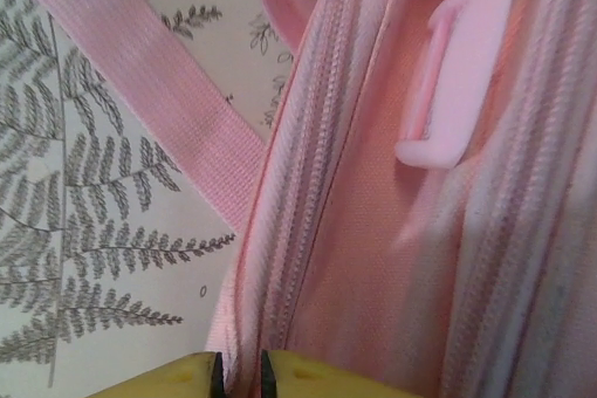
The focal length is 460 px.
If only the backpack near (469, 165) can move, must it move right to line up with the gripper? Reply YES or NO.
NO.
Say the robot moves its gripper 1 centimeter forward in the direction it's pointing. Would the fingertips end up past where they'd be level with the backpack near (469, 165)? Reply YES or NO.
NO.
